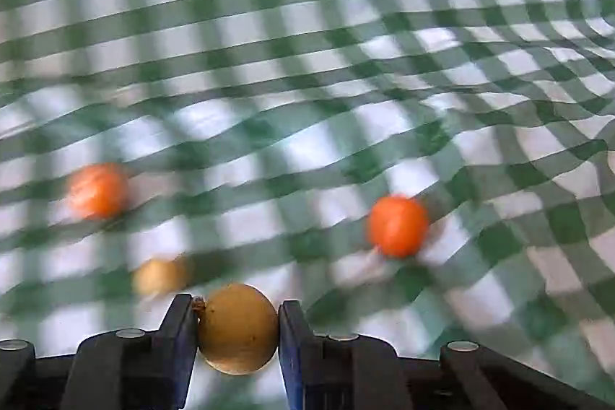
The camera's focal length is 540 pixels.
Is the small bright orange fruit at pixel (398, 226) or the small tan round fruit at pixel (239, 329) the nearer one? the small tan round fruit
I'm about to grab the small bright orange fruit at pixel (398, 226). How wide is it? 39 mm
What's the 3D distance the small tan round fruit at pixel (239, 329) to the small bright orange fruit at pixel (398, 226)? 209 mm
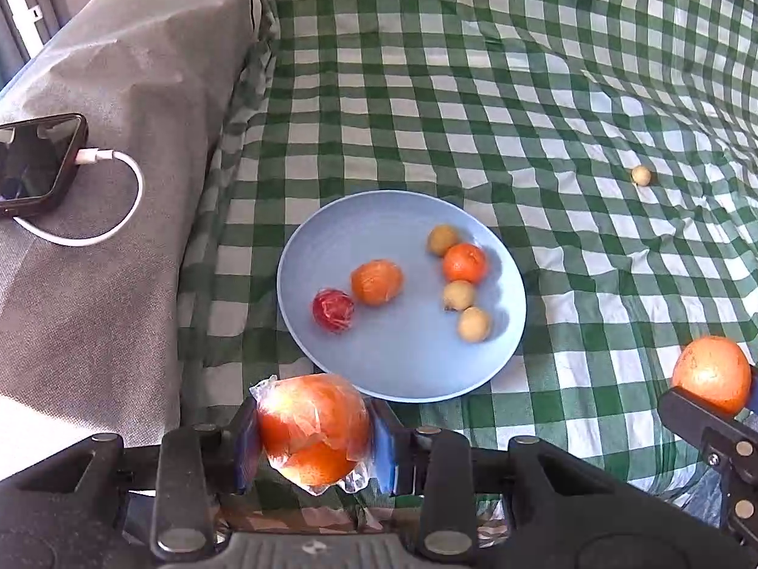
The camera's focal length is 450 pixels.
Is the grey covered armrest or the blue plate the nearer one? the grey covered armrest
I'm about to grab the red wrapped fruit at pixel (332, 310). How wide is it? 31 mm
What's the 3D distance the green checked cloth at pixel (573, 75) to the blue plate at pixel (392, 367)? 513 mm
